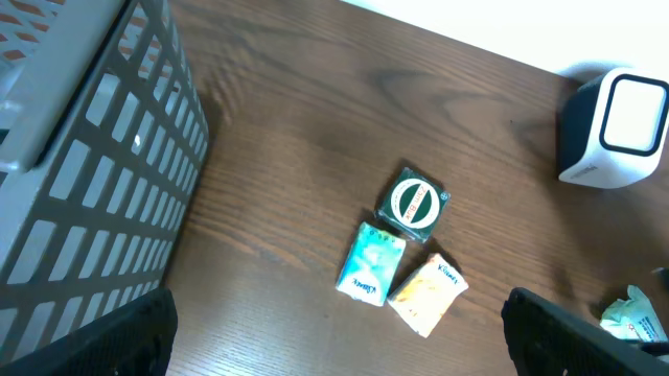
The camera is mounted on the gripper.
Q1. If a reach ended at the white barcode scanner instead of the mint packet @ [377, 249], which way must the arm go to fix it, right or left?
A1. left

Q2. If you read the image row by row starting at the top edge, which of the white barcode scanner or the mint packet @ [377, 249] comes up first?
A2. the white barcode scanner

Q3. If the wrist camera rolled 180 degrees about its lens axis, on which side of the mint packet @ [377, 249] would the white barcode scanner appear, right or left?
A3. left

Q4. If the hand sits mid-frame, which side of it, left or right, has less room to spare because of the basket @ [106, 128]?
A4. left

Q5. Which side of the image centre has room free of the basket @ [106, 128], left or right?
A5. right

